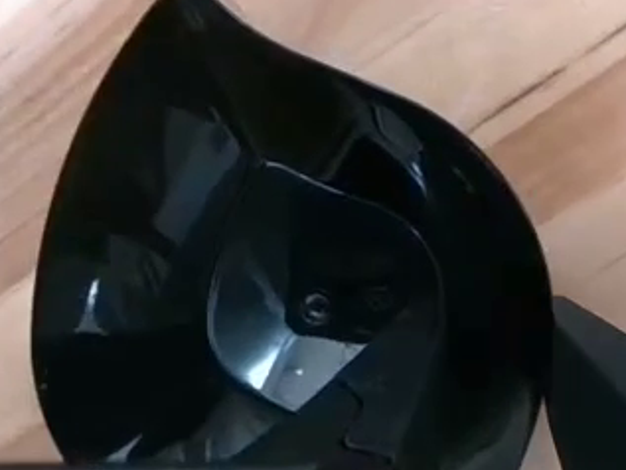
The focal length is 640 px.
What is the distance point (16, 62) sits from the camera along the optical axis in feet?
0.462

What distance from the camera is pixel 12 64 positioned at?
141mm

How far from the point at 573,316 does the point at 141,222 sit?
8.1 cm

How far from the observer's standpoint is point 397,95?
0.112m

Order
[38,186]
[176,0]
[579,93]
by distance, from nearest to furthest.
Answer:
1. [579,93]
2. [176,0]
3. [38,186]

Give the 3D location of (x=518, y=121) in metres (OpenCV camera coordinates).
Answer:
(0.036, -0.020, 0.108)

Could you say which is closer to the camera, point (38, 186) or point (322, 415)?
point (322, 415)

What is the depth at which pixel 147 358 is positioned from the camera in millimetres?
130

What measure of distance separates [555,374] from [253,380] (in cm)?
5.8

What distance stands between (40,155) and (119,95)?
2.6 centimetres

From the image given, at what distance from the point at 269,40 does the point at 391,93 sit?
2.5cm

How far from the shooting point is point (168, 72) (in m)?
0.124

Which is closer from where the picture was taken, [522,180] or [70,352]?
[522,180]

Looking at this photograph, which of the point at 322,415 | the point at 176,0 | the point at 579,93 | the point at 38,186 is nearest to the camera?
the point at 322,415

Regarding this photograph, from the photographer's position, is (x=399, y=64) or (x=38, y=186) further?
(x=38, y=186)

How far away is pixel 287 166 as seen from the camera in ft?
0.381

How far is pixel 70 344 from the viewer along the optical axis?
136 mm

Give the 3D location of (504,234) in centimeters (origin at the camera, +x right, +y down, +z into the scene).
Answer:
(3.3, 0.0, 10.8)

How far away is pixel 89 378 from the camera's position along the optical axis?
13.5 centimetres

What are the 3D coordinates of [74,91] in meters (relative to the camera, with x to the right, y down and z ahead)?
(-0.047, -0.029, 0.138)

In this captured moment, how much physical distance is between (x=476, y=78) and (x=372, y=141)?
0.022 meters

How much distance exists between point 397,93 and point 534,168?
0.028 meters

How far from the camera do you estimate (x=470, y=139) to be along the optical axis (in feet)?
0.365
